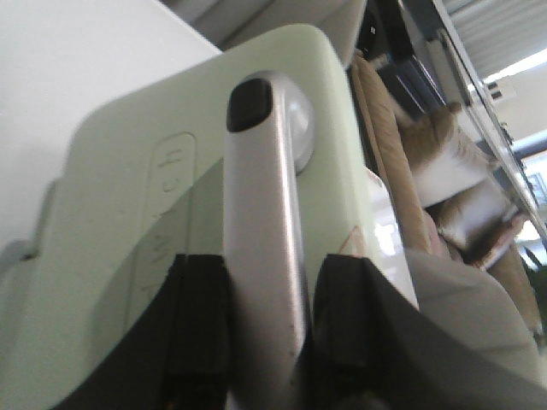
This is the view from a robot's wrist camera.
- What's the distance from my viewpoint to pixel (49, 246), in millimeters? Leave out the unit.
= 197
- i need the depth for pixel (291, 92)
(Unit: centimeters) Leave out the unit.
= 12.7
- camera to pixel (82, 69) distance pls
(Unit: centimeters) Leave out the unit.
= 39.2
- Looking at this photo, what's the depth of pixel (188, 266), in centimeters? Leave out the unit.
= 10.2
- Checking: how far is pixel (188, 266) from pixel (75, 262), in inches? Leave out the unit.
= 4.1
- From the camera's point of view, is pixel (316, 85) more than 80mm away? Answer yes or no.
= Yes.
